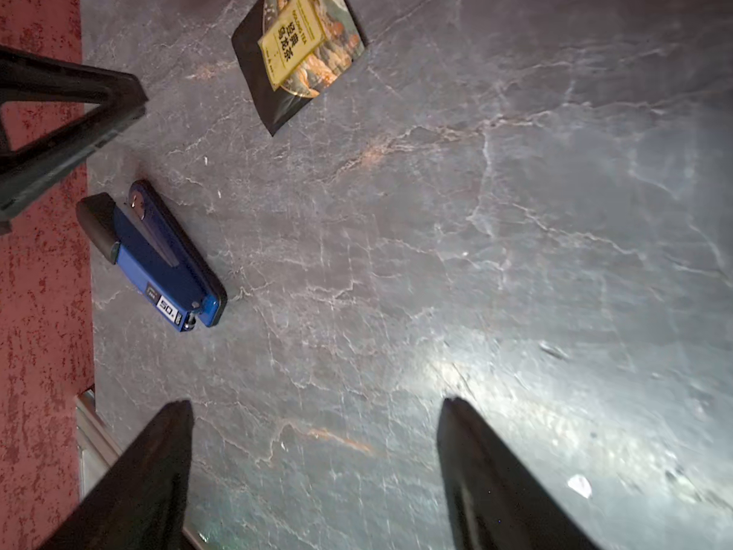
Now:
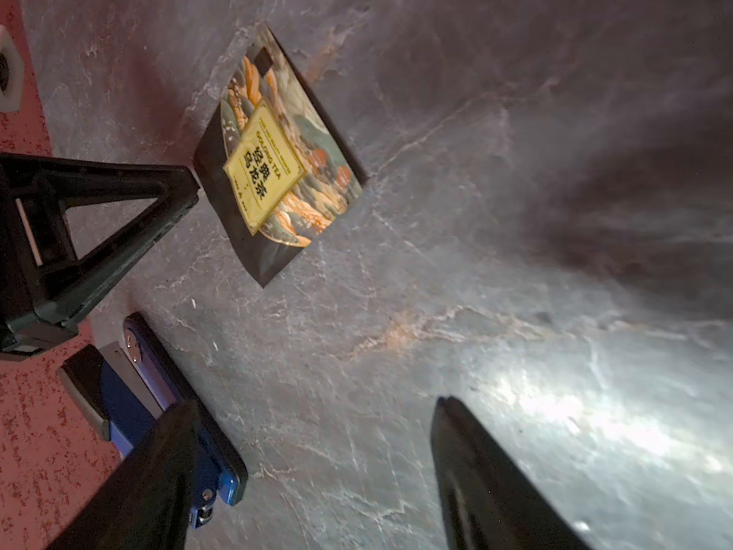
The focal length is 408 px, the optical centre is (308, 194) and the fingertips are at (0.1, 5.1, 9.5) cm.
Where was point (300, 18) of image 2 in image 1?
out of view
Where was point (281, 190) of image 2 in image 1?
[305, 52]
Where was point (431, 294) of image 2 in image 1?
[398, 120]
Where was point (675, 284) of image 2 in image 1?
[531, 92]
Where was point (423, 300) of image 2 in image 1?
[391, 126]
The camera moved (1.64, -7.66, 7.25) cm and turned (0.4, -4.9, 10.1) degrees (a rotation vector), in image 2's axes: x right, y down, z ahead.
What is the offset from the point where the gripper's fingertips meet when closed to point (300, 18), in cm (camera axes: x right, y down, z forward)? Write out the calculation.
Match in image 1: out of view, so can't triangulate
Estimated depth: about 15.6 cm
Right of the camera: about -0.3 cm
Down from the camera: about -6.3 cm
Offset = (right, down, depth) - fingertips = (-0.3, -6.3, 15.6) - (0.1, 5.1, 9.5) = (-0.4, -11.4, 6.1) cm
If I closed now, would that point be between the fingertips? no
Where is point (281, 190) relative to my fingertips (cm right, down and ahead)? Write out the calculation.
Match in image 1: (305, 52)
Lens distortion: small, but non-square pixels can throw off triangulation
Estimated depth: about 17.5 cm
Right of the camera = (x - centre x) * depth / focal length = (281 - 308) * 17.5 / 408 = -1.2 cm
Down from the camera = (y - centre y) * depth / focal length = (190 - 194) * 17.5 / 408 = -0.2 cm
Offset = (right, down, depth) - fingertips = (-1.2, -0.2, 17.5) - (0.1, 5.1, 9.5) = (-1.3, -5.3, 8.0) cm
If I closed now, would that point be between the fingertips? no
